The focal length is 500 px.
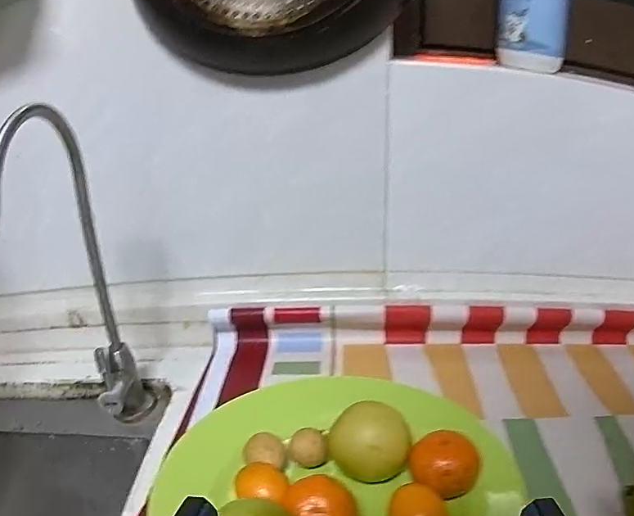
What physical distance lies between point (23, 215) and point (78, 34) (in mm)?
183

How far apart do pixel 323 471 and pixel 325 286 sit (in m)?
0.195

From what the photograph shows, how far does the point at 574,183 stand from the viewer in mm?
406

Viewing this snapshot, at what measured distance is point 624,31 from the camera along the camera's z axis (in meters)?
0.409

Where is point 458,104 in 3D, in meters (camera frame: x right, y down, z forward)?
(0.112, -0.131, 0.392)

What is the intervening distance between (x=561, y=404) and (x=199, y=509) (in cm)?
33.9

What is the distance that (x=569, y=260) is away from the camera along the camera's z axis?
17.03 inches

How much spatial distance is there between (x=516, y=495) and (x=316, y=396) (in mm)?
160

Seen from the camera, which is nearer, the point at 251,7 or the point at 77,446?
the point at 251,7

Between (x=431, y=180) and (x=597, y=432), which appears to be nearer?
(x=597, y=432)

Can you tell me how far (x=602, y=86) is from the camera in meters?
0.372

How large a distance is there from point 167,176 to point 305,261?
0.480 ft

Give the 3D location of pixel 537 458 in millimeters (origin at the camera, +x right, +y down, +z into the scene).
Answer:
(150, 131, 297)

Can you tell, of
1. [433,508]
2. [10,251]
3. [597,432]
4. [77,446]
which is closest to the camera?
[433,508]

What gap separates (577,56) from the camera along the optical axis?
0.426 metres

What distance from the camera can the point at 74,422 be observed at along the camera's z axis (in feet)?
1.277

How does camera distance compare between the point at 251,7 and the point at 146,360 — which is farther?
the point at 146,360

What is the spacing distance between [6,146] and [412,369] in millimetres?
344

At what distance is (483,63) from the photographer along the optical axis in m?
0.393

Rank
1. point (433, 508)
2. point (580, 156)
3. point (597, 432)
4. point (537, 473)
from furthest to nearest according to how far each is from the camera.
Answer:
point (580, 156) → point (597, 432) → point (537, 473) → point (433, 508)

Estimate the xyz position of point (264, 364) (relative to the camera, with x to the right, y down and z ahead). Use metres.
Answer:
(-0.046, 0.091, 0.428)

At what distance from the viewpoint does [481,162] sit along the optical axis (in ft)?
1.339

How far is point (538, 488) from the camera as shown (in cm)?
27.1
